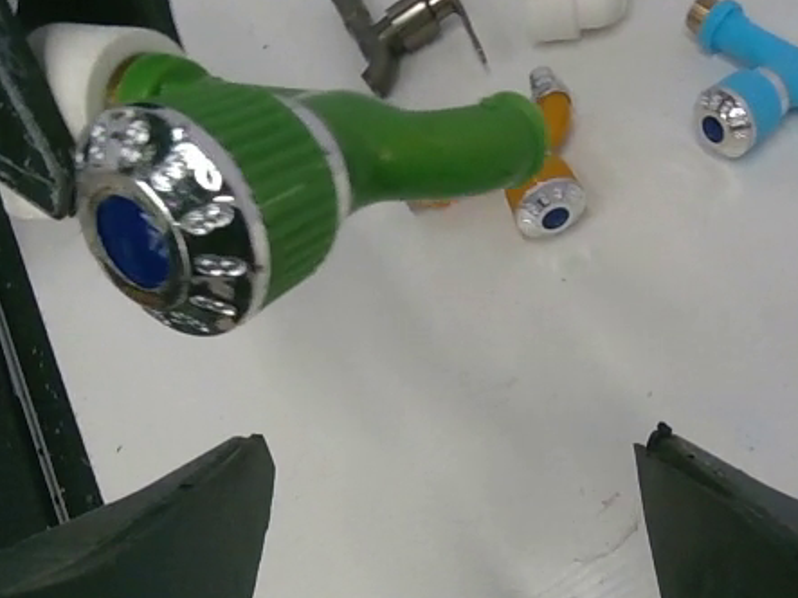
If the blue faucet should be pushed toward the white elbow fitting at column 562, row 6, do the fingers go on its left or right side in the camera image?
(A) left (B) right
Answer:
(B)
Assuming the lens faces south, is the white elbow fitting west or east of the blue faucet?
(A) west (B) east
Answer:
(B)
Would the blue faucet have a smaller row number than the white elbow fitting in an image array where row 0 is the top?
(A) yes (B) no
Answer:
(B)
